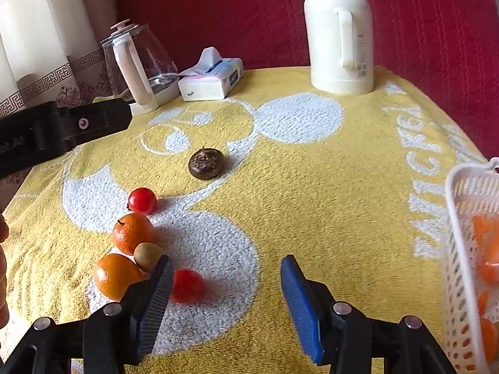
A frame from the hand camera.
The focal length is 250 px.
**Sliding the small yellowish round fruit located at 147,254 straight sideways out of the frame, which way is the shorter trip, right or left?**
left

**If the arm reached for the image centre instead of the small yellowish round fruit located at 147,254, which way would it be off from the small yellowish round fruit located at 147,254, left or right?**
right

